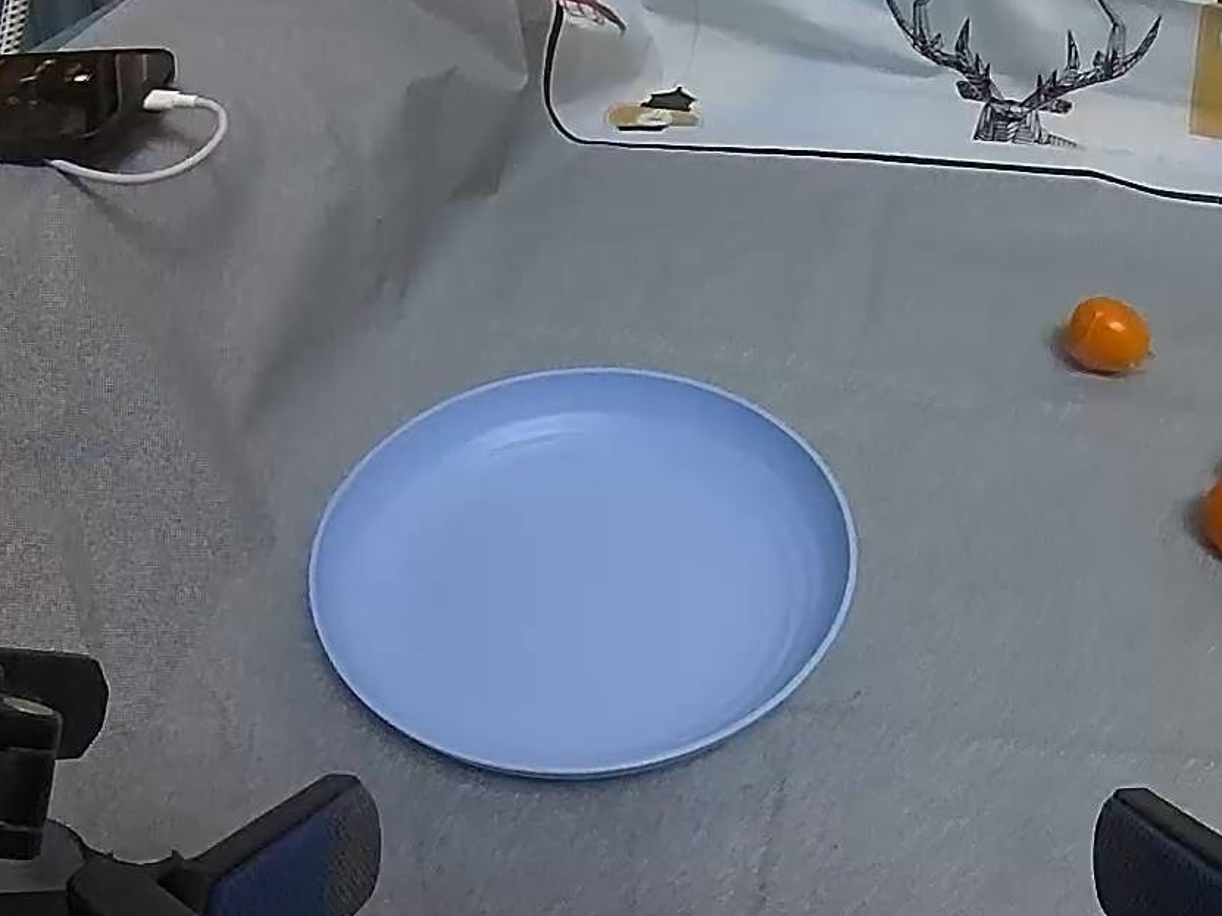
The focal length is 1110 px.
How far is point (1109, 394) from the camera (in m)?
0.500
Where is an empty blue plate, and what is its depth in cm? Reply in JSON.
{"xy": [584, 571], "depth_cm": 40.9}
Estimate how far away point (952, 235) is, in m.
0.590
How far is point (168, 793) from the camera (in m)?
0.322
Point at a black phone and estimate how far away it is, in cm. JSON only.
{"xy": [5, 94], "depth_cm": 36.3}
